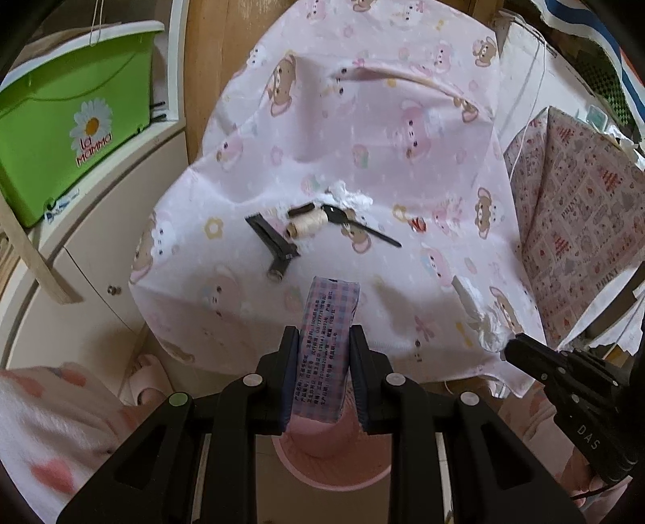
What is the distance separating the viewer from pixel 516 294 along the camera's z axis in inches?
11.93

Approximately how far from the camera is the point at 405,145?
0.28 metres

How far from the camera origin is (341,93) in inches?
9.73

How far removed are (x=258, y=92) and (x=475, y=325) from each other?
16.99 inches

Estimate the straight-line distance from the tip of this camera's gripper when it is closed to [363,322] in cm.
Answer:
11.2

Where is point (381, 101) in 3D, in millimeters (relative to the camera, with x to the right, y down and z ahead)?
(76, -208, 250)

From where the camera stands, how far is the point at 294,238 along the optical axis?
0.28m

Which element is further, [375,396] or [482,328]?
[482,328]

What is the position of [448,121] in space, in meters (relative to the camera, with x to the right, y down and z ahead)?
(0.163, -0.188, 0.244)

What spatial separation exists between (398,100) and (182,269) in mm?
320

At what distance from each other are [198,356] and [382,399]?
1.211 ft

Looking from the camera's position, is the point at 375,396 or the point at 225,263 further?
the point at 225,263

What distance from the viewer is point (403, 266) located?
11.50 inches

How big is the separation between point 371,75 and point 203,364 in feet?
1.64

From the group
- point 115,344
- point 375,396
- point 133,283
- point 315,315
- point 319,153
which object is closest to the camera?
point 375,396

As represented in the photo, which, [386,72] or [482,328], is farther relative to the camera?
[386,72]

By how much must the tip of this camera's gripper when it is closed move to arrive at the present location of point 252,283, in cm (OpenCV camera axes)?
(-6.8, -2.1, 10.9)

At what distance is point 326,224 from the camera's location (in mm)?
315

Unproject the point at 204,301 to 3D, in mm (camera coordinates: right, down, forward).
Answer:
(-111, 31, 216)

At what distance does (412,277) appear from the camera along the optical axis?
0.28 m

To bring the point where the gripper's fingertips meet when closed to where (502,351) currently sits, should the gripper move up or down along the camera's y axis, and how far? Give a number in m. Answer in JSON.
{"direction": "down", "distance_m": 0.024}

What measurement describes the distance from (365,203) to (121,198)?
455 mm

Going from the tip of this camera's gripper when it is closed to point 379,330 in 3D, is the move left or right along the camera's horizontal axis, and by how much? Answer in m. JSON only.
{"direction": "right", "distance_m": 0.057}

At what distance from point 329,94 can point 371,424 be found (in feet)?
1.03

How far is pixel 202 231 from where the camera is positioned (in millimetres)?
269

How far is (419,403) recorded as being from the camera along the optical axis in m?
0.06

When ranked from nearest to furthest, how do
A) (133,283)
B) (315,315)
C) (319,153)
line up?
(315,315) → (133,283) → (319,153)
